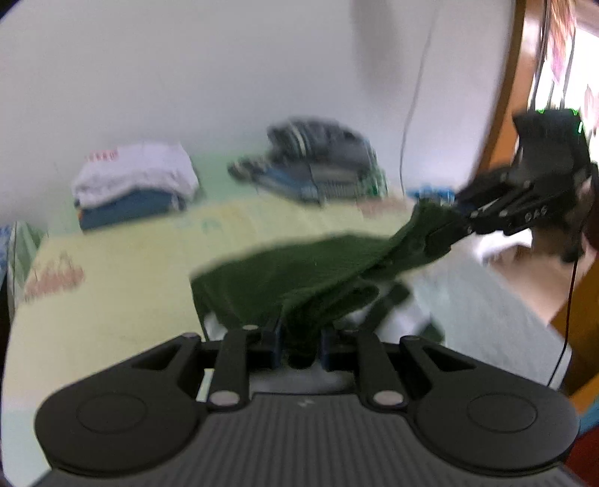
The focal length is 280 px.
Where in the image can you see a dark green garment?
[300, 270]

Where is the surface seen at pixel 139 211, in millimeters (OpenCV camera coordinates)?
(-284, -63, 405)

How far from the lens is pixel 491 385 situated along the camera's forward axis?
0.056 metres

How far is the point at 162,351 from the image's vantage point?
79 mm

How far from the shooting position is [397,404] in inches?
2.21

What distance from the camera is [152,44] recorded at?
410 mm

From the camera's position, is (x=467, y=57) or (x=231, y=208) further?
(x=467, y=57)

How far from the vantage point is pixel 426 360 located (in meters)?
0.076

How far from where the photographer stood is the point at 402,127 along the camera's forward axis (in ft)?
2.958

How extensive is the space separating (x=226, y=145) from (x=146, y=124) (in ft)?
0.715

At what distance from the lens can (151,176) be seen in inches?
15.85

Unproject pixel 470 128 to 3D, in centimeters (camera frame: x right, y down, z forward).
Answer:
(77.5, -57.9, 109.4)

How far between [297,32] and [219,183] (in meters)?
0.435

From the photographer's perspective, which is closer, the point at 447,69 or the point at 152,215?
the point at 152,215

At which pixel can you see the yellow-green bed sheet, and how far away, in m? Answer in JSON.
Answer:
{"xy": [112, 285], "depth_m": 0.301}

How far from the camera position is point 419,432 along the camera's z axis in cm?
4.8

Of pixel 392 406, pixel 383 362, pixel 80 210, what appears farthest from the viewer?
pixel 80 210

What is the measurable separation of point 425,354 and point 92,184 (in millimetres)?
497

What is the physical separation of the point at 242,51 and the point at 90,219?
49.1 cm
